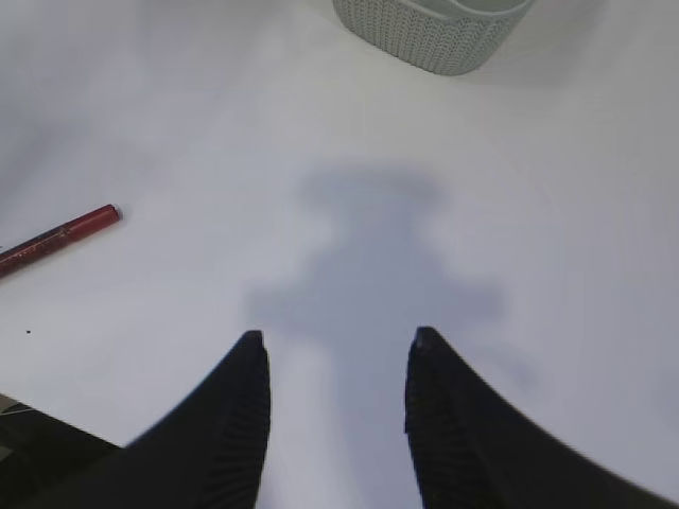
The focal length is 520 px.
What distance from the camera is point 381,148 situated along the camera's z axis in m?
0.385

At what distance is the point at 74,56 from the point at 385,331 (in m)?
0.308

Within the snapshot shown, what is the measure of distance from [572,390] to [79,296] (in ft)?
1.081

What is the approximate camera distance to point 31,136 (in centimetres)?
37.6

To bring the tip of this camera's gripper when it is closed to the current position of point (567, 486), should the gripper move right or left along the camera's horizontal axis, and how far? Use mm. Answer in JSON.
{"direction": "right", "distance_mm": 28}

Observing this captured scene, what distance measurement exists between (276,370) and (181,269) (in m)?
0.093

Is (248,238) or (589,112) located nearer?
(248,238)

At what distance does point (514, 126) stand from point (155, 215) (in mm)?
270

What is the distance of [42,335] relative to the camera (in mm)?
338

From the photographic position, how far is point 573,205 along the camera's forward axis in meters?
0.379

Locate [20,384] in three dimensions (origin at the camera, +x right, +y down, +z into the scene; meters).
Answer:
(-0.201, 0.094, 0.329)

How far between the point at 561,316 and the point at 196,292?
0.247 metres

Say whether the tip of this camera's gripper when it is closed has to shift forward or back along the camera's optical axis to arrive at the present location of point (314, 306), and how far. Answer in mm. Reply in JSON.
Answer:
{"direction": "forward", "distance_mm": 230}

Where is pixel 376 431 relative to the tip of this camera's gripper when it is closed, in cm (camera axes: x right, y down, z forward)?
(2.3, 9.9, 21.0)

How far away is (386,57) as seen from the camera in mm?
406

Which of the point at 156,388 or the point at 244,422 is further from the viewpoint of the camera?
the point at 156,388

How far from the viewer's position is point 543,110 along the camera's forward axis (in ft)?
1.312

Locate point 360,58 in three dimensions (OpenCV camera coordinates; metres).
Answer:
(0.015, -0.137, 0.405)

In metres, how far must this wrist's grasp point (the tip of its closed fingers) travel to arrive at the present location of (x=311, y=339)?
0.229

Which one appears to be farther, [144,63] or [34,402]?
[144,63]

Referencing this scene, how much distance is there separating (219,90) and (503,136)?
0.710 ft

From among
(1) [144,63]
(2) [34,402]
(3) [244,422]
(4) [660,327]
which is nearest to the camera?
(3) [244,422]

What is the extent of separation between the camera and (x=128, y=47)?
39.9 centimetres

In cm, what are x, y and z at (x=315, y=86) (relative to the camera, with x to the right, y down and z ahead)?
(-2.0, -11.3, 39.7)

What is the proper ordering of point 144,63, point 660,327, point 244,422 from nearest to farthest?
point 244,422 < point 660,327 < point 144,63

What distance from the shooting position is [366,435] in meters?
0.330

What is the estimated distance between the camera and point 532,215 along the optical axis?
0.375 meters
